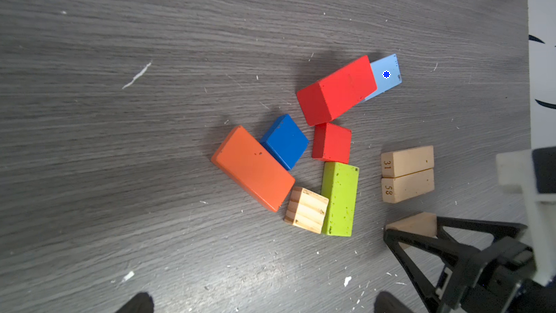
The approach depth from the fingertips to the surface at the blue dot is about 179 mm.
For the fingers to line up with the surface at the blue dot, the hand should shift 128 mm to the right.
